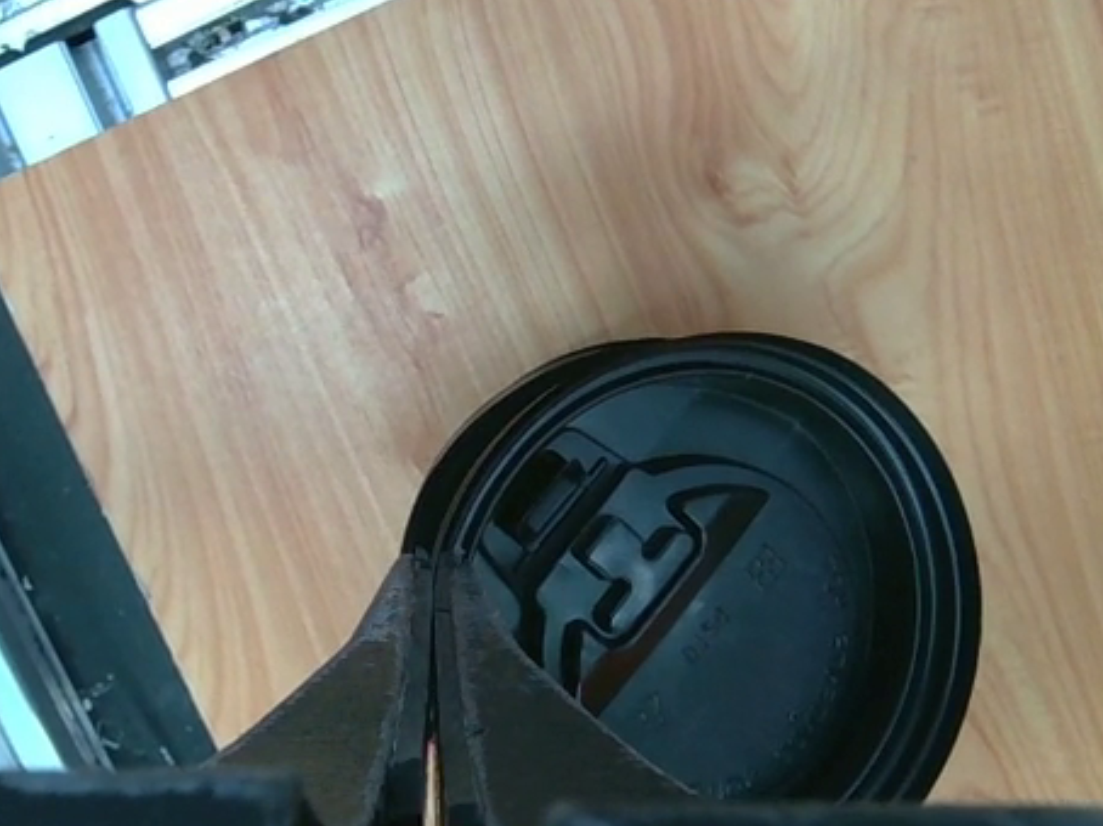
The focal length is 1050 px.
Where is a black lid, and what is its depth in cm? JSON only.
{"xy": [693, 496], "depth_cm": 16.9}
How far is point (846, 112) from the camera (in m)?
0.23
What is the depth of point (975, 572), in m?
0.17
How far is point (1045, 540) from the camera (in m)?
0.24
